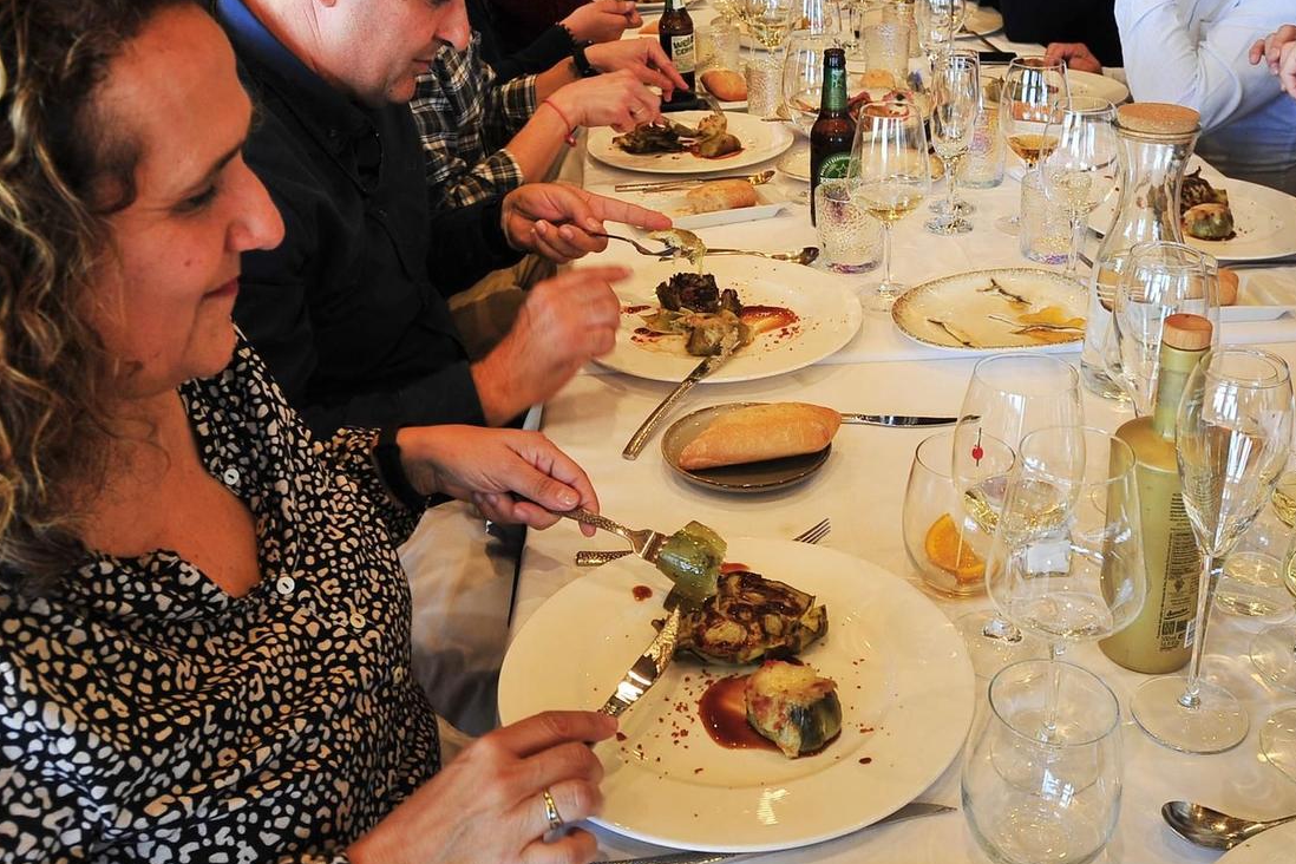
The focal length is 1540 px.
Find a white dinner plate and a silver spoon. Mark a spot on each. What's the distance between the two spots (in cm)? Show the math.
White dinner plate: at (754, 784), depth: about 94.2 cm
Silver spoon: at (1245, 826), depth: about 89.0 cm
Difference in the image plane: about 28.1 cm
Depth difference = 94.2 - 89.0 = 5.2 cm
Total distance = sqrt(difference in the image plane^2 + depth difference^2) = sqrt(28.1^2 + 5.2^2) = 28.6 cm
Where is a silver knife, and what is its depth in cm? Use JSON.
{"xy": [719, 857], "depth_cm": 89.9}
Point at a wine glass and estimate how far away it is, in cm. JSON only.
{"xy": [1217, 519], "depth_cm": 94.3}
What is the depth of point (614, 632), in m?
1.085
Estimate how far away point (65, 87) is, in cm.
84.4
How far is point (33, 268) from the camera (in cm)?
82.7
